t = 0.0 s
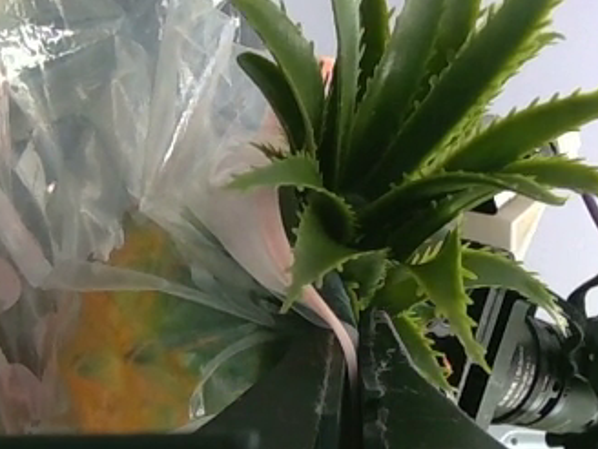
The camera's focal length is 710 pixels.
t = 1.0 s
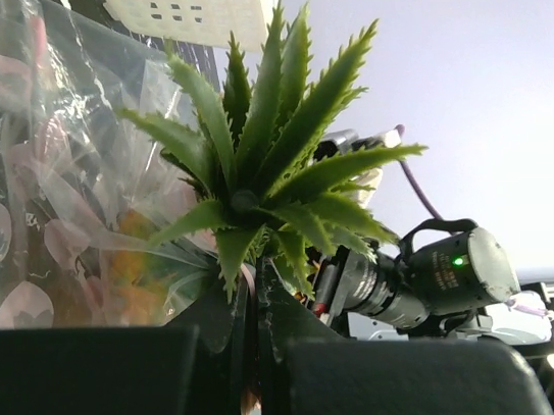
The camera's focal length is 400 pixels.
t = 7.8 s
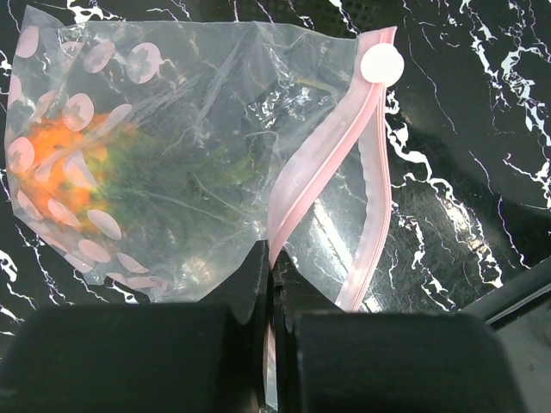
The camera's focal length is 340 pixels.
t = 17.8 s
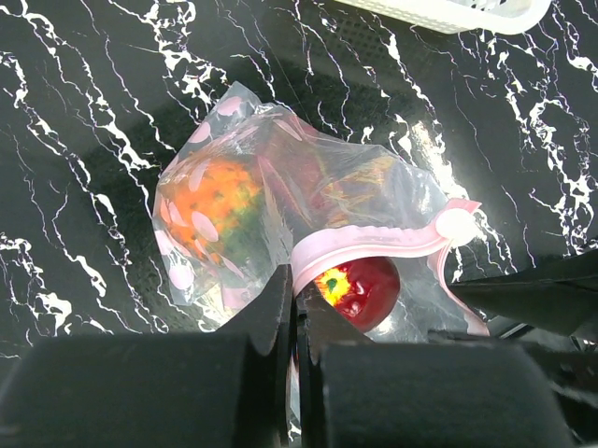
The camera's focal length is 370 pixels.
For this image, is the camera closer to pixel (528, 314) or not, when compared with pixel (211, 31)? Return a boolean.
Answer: true
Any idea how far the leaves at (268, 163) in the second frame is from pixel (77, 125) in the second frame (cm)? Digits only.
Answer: 13.4
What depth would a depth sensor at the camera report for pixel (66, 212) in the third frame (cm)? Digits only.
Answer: 33.6
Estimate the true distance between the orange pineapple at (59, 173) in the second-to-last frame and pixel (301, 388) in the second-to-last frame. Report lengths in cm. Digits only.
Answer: 37.2
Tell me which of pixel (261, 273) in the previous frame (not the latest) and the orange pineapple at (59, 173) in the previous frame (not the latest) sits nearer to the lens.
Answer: pixel (261, 273) in the previous frame (not the latest)
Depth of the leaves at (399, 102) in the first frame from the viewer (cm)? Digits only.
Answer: 11.9
